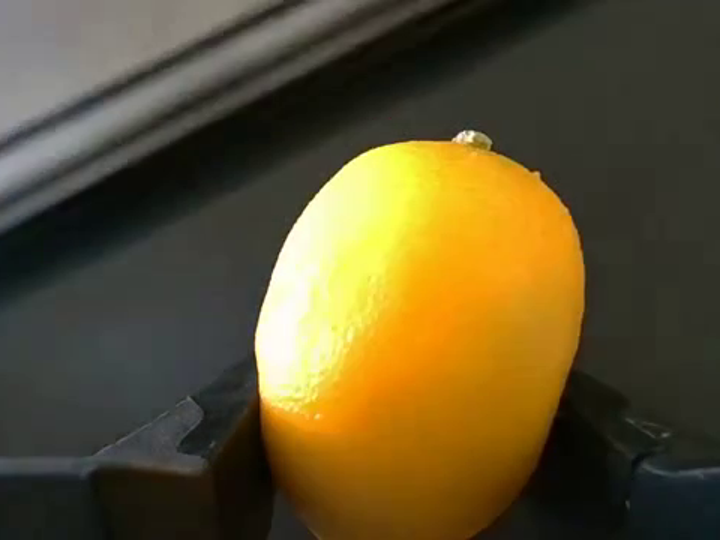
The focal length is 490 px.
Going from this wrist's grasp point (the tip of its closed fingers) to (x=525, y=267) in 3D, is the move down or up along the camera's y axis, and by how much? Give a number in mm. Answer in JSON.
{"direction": "up", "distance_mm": 21}

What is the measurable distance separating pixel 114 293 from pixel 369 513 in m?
0.128

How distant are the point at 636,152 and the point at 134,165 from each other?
0.161 meters

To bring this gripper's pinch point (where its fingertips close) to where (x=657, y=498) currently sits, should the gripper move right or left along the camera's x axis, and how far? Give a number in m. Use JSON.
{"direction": "right", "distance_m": 0.027}

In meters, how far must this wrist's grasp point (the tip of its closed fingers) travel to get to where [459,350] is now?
0.046

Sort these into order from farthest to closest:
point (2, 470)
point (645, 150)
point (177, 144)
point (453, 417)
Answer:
1. point (177, 144)
2. point (645, 150)
3. point (453, 417)
4. point (2, 470)

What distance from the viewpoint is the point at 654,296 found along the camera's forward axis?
0.128 m

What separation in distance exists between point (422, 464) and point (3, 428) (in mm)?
154

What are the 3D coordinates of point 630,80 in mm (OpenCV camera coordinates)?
(82, -58, 149)

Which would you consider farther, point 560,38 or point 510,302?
point 560,38

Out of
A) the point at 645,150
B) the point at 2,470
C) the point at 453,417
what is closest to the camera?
the point at 2,470

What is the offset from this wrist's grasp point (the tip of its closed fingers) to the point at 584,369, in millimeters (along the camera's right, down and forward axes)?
(49, 5, 14)

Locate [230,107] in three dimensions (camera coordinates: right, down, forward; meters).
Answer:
(-0.044, -0.055, 0.165)

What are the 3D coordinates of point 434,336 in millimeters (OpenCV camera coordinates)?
(10, 9, 65)

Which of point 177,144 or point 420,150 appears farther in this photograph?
point 177,144

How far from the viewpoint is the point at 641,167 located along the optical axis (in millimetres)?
140

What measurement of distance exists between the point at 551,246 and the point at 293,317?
39 millimetres

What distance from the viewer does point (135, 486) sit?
1.72 inches

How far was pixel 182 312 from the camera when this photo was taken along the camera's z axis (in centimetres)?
15.3

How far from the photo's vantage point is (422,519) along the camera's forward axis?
0.224ft

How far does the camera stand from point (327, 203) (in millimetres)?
78

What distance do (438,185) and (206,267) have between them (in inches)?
4.17

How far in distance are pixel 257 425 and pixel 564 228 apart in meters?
0.057

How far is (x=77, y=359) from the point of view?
15.6cm

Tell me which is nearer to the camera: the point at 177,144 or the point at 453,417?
the point at 453,417

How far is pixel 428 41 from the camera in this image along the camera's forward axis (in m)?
0.165

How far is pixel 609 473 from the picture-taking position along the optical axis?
0.212ft
